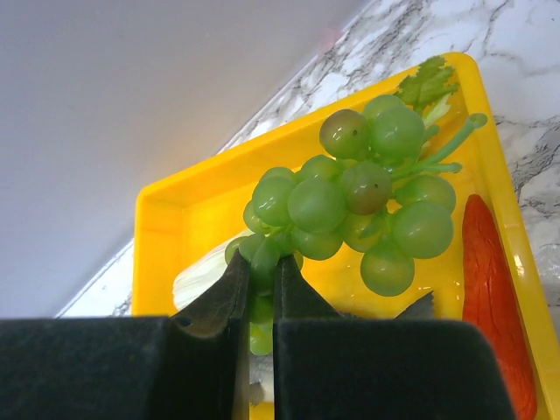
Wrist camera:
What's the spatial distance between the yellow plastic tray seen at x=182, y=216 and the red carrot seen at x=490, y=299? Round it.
35 centimetres
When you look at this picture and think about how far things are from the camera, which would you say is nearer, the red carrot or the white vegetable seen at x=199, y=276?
The red carrot
